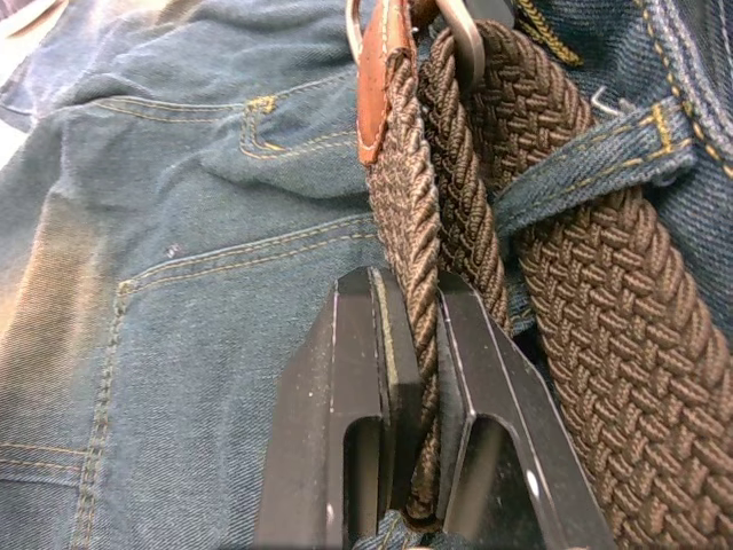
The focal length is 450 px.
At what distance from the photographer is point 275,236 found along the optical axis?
0.615ft

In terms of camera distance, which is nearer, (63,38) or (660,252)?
(660,252)

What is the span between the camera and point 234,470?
0.159 m

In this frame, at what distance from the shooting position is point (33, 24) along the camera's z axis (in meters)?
0.455

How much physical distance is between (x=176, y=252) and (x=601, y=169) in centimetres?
18.8

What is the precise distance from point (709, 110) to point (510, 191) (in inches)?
1.45

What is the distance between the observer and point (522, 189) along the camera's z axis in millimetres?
92

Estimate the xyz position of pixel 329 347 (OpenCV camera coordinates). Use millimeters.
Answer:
(-5, 11, 65)

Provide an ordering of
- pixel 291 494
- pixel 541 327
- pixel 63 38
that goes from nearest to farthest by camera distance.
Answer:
pixel 291 494 < pixel 541 327 < pixel 63 38

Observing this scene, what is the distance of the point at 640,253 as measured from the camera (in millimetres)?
78

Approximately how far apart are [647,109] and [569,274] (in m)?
0.034

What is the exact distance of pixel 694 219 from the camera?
8.3cm

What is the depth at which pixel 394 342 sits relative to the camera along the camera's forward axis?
6.7cm

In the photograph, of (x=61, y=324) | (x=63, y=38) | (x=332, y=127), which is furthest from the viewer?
(x=63, y=38)

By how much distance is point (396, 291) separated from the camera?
0.248ft

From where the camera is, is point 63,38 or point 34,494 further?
point 63,38

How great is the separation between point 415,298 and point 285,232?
123 mm

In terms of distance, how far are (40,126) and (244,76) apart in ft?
0.446

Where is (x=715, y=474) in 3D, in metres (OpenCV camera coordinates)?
(0.051, 0.030, 0.065)

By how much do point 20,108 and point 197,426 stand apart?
0.342 metres

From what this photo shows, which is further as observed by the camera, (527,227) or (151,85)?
(151,85)

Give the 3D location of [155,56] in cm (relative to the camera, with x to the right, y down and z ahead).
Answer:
(-12.2, -12.5, 26.3)

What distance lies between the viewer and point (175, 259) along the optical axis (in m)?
0.214
